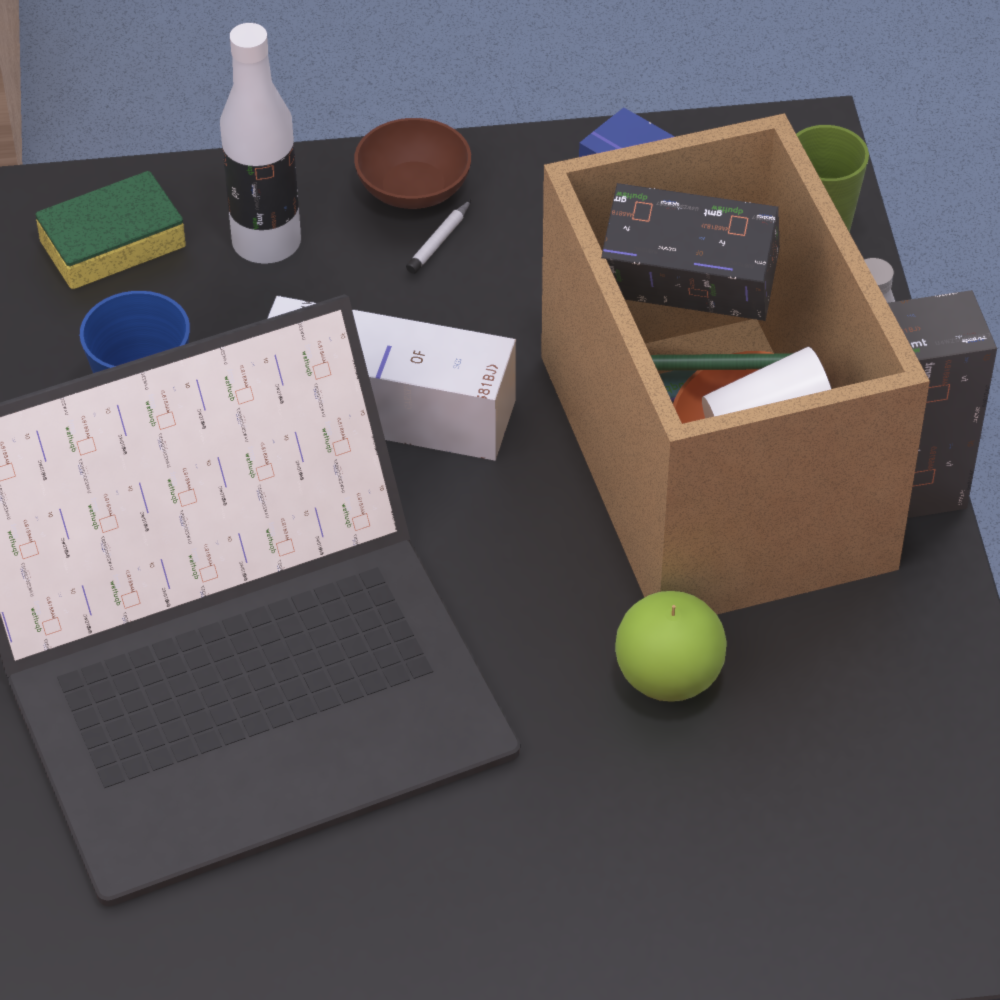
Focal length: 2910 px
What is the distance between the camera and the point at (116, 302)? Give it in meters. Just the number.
2.36

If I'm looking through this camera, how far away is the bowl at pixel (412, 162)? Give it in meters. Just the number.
2.58

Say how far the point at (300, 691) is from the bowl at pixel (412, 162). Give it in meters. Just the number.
0.59

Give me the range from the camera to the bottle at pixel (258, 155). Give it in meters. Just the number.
2.41

